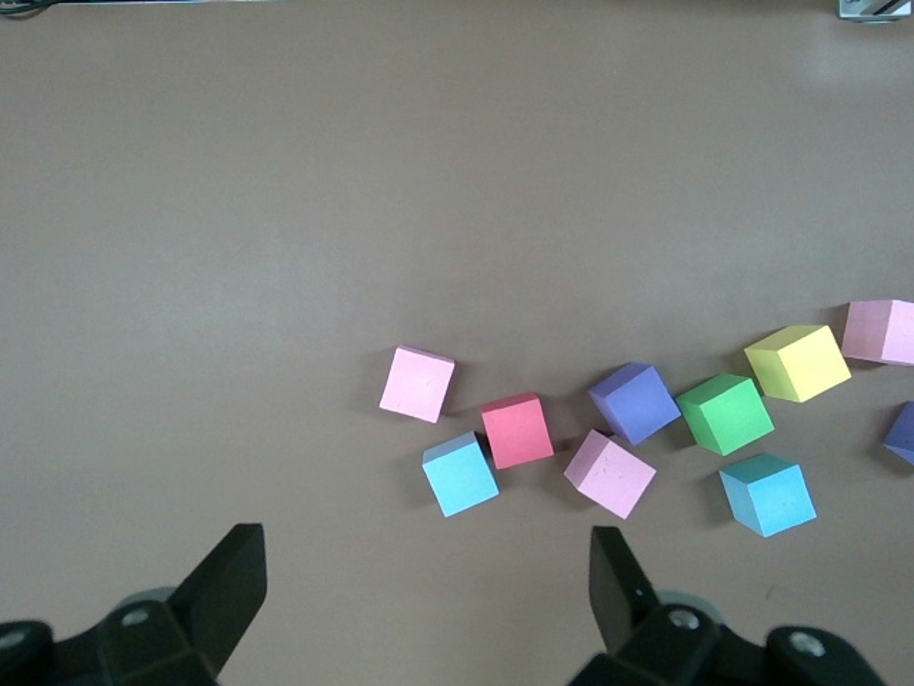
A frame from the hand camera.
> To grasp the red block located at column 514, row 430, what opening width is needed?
about 0.060 m
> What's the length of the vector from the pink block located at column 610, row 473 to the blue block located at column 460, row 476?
about 0.152 m
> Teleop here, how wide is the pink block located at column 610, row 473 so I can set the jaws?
about 0.078 m
